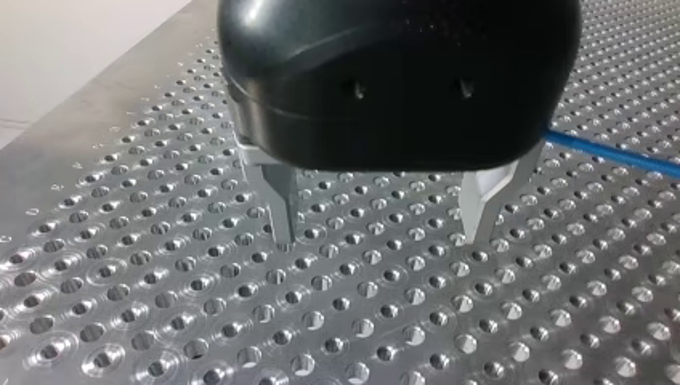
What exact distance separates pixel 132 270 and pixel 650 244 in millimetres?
244

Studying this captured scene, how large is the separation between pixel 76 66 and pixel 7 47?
201mm

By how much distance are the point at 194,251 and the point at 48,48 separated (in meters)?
1.41

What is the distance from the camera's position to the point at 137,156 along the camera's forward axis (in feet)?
0.90

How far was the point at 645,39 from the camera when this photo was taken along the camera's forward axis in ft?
1.58

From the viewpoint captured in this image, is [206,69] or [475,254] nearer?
[475,254]

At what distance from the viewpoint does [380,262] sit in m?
0.22

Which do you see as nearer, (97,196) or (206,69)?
(97,196)

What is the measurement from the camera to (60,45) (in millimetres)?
1315

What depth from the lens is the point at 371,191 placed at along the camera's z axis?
0.26 m

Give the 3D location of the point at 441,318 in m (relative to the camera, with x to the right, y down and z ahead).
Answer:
(0.039, 0.045, 0.200)

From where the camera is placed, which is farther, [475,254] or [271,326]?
[475,254]

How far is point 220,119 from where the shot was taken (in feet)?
1.02

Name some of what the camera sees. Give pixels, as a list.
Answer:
- blue cable [613, 154]

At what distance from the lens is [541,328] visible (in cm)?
19.8

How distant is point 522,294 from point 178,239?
0.509 ft

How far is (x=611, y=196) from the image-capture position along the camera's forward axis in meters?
0.27

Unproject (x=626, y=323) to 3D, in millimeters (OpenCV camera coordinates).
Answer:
(116, 48, 202)
